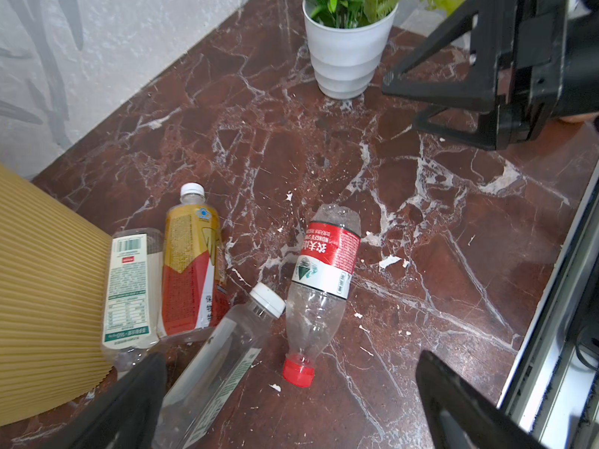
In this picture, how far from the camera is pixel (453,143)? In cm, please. About 38.0cm
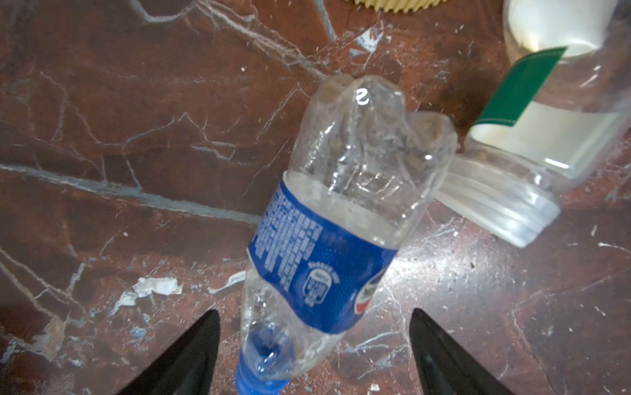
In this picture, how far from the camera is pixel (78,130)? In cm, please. About 12.7cm
